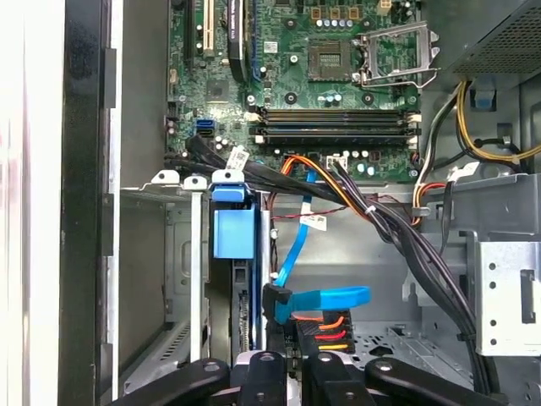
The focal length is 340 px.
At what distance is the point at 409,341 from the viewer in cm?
31.1

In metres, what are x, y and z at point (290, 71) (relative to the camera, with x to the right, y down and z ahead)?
(0.022, -0.134, 0.331)

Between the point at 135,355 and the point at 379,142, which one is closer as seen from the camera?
the point at 135,355

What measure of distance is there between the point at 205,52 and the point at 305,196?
0.562 feet

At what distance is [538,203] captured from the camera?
184mm

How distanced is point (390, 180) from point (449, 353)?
16.0 cm

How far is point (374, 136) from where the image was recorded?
0.973 ft

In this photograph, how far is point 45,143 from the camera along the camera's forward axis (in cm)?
34.9

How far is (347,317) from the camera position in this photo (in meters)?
0.189

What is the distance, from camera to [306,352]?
0.406ft

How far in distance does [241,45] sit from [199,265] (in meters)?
0.177

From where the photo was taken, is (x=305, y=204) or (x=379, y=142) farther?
(x=379, y=142)

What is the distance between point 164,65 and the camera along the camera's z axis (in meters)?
0.319

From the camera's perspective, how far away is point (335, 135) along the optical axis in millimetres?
310

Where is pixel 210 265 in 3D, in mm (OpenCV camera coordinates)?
(-32, 33, 188)

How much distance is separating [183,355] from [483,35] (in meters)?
0.316

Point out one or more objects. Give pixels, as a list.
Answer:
- black power connector (316, 328)
- blue data cable (325, 297)

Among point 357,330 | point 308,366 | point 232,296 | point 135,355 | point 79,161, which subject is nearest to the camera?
point 308,366
